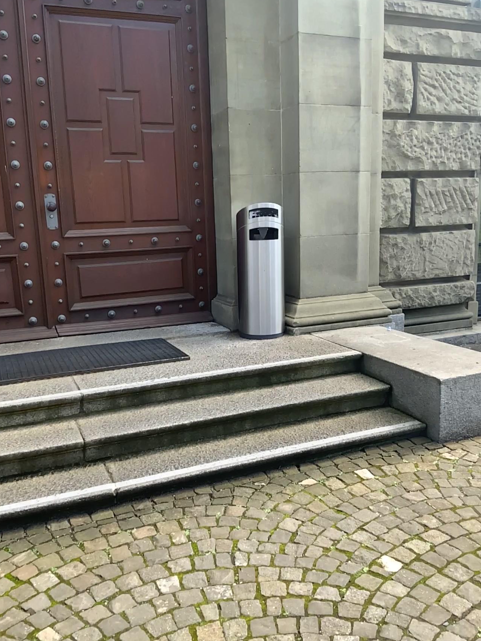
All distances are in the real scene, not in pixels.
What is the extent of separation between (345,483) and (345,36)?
11.6ft

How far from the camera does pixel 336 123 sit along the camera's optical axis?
15.9ft

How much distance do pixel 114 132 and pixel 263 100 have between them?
123 cm

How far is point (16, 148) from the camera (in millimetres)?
4561

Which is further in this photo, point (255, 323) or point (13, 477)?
point (255, 323)

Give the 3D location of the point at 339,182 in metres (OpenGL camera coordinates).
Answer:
(0.82, 1.14, -4.94)

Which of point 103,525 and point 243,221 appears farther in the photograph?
point 243,221

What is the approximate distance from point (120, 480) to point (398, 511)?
4.45 feet

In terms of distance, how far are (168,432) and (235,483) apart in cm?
57

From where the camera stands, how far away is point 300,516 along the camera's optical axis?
2776 millimetres

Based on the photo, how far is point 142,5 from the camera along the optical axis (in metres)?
4.75

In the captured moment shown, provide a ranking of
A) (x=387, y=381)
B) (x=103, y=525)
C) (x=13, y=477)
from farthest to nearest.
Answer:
1. (x=387, y=381)
2. (x=13, y=477)
3. (x=103, y=525)

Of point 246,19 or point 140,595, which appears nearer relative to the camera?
point 140,595

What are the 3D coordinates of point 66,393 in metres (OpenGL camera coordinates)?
(-1.02, -0.43, -3.52)

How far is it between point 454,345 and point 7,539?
3.08 metres

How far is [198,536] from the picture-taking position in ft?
8.68

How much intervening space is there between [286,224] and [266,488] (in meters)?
2.50

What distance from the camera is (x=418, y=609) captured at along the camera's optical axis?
2.13 m

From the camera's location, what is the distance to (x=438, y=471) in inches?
125

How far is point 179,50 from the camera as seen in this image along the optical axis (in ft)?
16.2

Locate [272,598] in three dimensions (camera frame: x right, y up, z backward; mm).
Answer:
(118, -1031, -2219)

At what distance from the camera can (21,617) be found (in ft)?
7.05

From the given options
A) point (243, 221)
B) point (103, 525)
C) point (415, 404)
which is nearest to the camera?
point (103, 525)
